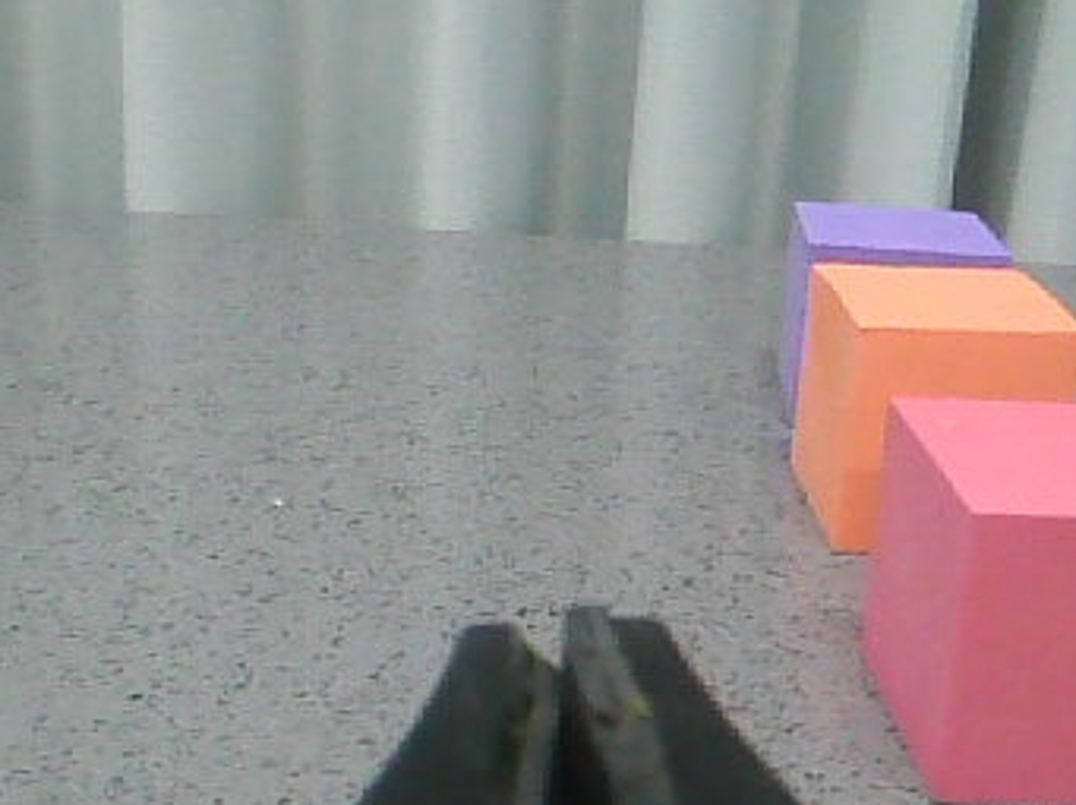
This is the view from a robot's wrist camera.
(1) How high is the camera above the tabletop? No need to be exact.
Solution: It's 17 centimeters up.
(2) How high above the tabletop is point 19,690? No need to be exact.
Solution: Its height is 0 centimeters.
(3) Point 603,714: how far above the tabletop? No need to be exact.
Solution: Its height is 11 centimeters.
